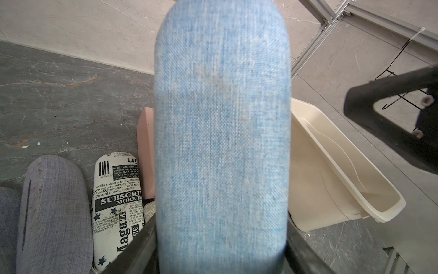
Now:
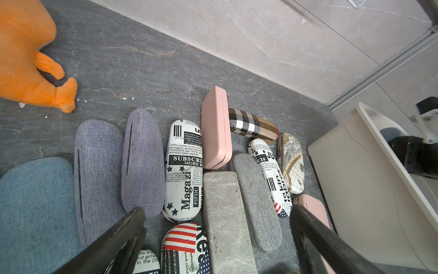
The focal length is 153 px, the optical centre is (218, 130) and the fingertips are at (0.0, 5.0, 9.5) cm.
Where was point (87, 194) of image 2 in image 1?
out of view
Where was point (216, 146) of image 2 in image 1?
[151, 172]
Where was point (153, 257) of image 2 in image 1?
out of view
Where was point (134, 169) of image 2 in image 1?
[34, 239]
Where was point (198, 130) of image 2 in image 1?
[132, 159]
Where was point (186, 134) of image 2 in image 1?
[115, 168]
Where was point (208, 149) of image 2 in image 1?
[146, 177]
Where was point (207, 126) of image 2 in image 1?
[143, 152]
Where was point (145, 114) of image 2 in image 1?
[52, 161]
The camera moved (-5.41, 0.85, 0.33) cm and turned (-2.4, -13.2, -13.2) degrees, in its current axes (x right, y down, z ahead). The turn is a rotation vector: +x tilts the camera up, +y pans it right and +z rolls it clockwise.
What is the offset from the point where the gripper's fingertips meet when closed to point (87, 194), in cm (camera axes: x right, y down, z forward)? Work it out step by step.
Match in image 1: out of view, so can't triangulate
Estimated depth ≈ 16.5 cm
Right of the camera ≈ -14.2 cm
Down from the camera ≈ 6.4 cm
From the fingertips = (right, down, depth) - fingertips = (-14.2, 6.4, 16.5) - (0.0, 5.0, 9.5) = (-14.2, 1.4, 7.0) cm
Between the fingers? no
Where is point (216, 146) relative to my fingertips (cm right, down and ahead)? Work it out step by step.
Match in image 1: (151, 172)
Lens distortion: small
With the camera's turn undone = (151, 172) rotated by (2.4, 13.2, 13.2) degrees = (184, 151)
Shift in x = 184 - 216 = -32 px
Pixels from centre = 184 - 218 = -34 px
Depth = (focal length · move right - pixels from centre · move ahead) / shift = (153 · (-5.41) - (-34) · 0.33) / (-32) = (-827.73 - (-11.22)) / (-32) = -816.51 / (-32) = 25.5 cm
Right of the camera ≈ -0.4 cm
Down from the camera ≈ 2.4 cm
From the fingertips = (right, down, depth) - fingertips = (-0.4, 2.4, 25.5) - (0.0, 5.0, 9.5) = (-0.4, -2.6, 16.0) cm
Between the fingers? no
